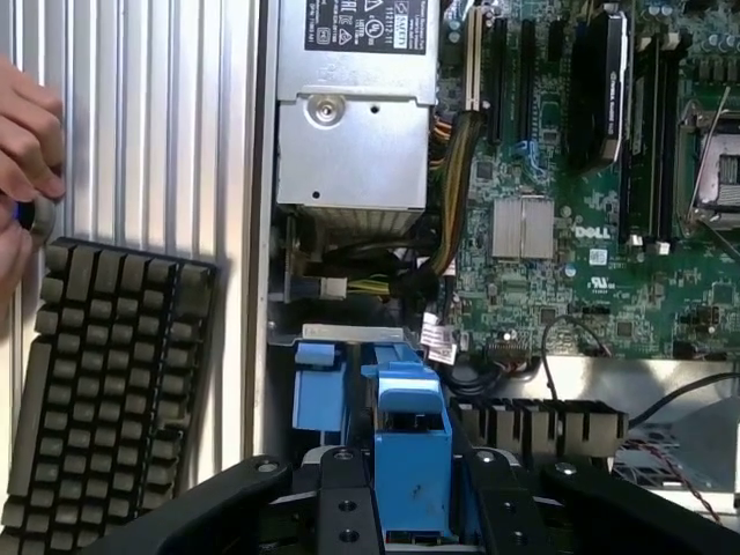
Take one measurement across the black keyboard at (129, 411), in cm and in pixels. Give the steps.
True size: about 12.1 cm
Edge pixels: (23, 394), (190, 422)
Apparent size = sqrt((190 - 23)^2 + (422 - 394)^2) = 169 px
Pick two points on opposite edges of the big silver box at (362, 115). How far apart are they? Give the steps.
True size: about 6.3 cm
Edge pixels: (279, 112), (429, 118)
Apparent size = sqrt((429 - 279)^2 + (118 - 112)^2) = 150 px
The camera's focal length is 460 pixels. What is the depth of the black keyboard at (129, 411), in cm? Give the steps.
Depth = focal length * true size / apparent size = 460 * 12.1 / 169 = 32.9 cm
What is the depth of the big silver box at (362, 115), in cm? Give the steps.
Depth = focal length * true size / apparent size = 460 * 6.3 / 150 = 19.3 cm
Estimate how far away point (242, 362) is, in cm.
35.9
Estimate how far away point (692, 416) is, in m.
0.30
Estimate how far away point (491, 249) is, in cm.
33.0
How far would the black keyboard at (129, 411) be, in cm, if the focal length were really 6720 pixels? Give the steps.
Depth = focal length * true size / apparent size = 6720 * 12.1 / 169 = 481.1 cm
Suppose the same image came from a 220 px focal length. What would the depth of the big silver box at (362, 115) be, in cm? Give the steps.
Depth = focal length * true size / apparent size = 220 * 6.3 / 150 = 9.2 cm
